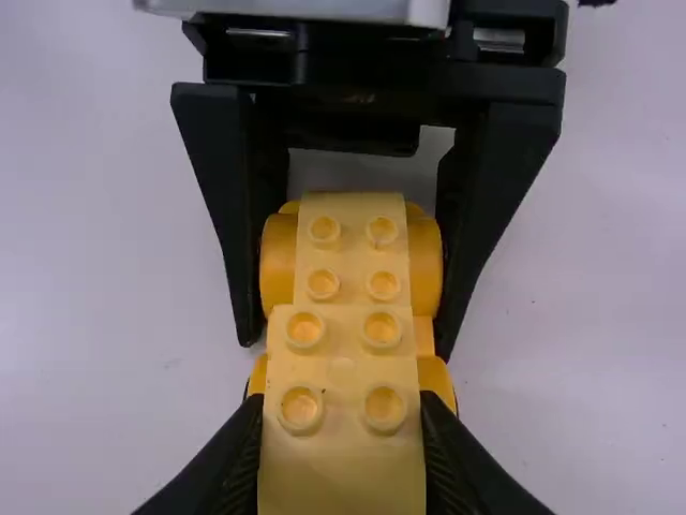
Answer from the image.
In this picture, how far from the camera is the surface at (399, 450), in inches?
3.3 inches

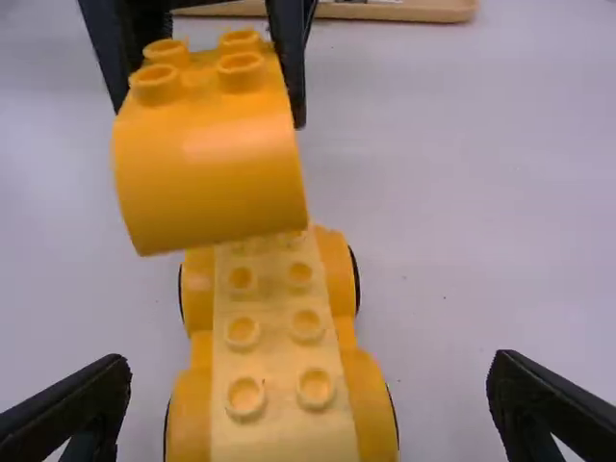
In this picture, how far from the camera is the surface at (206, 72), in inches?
3.1 inches

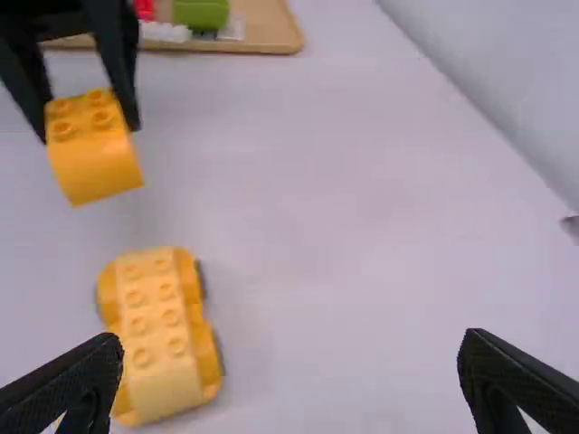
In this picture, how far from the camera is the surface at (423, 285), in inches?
10.9 inches

